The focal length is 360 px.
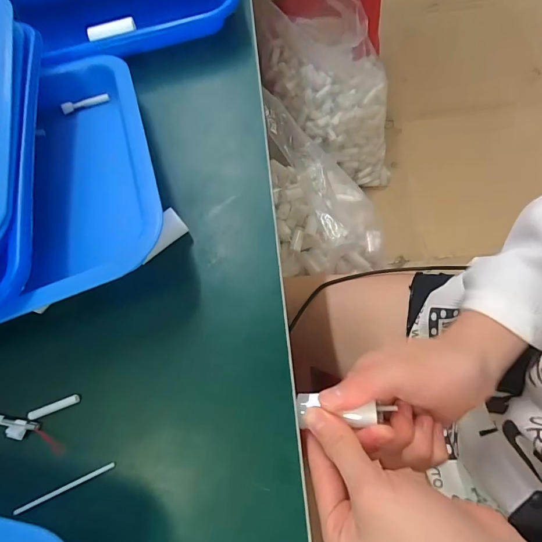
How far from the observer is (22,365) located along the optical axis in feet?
0.757

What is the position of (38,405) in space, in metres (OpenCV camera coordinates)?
(-0.146, 0.084, 0.226)

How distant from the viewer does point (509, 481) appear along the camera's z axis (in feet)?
0.863

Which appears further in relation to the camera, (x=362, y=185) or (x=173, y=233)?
(x=362, y=185)

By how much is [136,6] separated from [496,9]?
5.094 ft

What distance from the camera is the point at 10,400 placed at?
22.8cm

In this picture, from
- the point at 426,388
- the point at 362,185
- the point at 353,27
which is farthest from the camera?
the point at 362,185

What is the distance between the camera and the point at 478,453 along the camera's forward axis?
0.287 m

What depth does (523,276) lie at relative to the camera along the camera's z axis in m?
0.235

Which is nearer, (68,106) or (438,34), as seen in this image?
(68,106)

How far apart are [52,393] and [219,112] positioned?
9.63 inches

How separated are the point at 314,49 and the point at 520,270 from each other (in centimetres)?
83.2

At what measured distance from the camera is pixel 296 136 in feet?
1.862

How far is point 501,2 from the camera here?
1342 millimetres

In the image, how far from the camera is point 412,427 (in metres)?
0.218

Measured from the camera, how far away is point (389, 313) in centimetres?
43.5

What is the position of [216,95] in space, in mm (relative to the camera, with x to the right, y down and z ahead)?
(-47, -153, 314)

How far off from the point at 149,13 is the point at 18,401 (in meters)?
0.382

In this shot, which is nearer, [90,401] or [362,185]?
[90,401]

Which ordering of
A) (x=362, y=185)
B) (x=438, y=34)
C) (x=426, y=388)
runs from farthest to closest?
(x=438, y=34) → (x=362, y=185) → (x=426, y=388)

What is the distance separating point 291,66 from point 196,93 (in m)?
0.720

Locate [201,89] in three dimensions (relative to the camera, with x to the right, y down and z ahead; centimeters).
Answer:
(-6.1, -15.9, 31.7)

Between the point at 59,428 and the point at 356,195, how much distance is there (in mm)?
606
